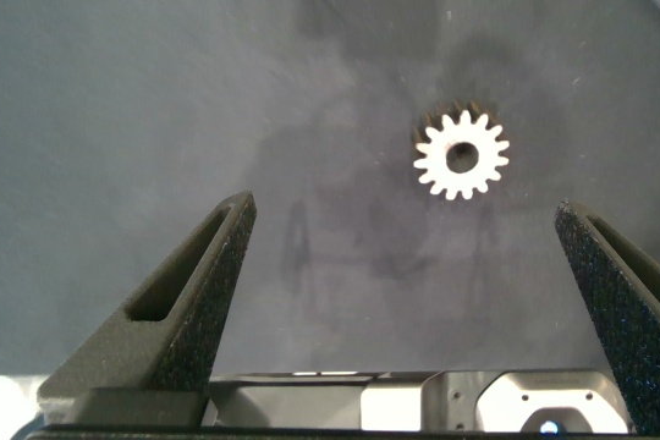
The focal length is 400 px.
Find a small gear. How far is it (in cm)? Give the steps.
Position in the image: (463, 147)
Opposite edges: (416, 168), (501, 140)
Apparent size = sqrt((501 - 416)**2 + (168 - 140)**2) = 89 px
Physical size ~ 3.9 cm
Distance = focal length * physical size / apparent size = 400 * 3.9 / 89 = 17.5 cm
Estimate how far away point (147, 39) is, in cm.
17.3
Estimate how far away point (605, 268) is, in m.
0.097
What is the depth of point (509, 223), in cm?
22.1
